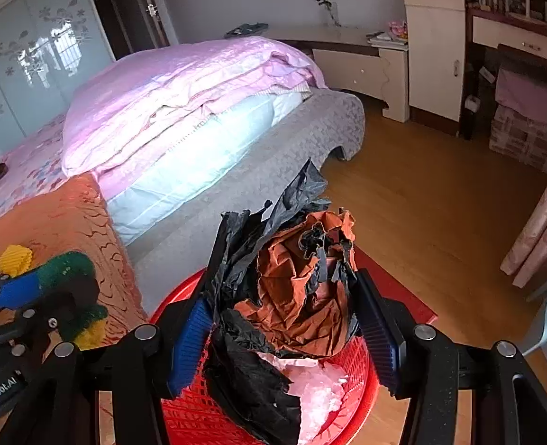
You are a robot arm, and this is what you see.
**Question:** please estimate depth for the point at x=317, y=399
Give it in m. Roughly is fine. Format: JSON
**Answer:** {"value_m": 0.27}

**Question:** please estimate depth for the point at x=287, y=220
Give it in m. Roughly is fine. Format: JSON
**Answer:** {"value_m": 0.10}

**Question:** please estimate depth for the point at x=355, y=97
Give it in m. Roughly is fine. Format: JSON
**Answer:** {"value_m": 1.01}

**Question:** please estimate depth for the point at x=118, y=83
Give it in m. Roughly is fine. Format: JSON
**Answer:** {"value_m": 0.96}

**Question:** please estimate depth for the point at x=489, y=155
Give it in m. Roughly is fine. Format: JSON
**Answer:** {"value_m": 1.01}

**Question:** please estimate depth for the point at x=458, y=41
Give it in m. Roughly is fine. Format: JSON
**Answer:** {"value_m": 0.83}

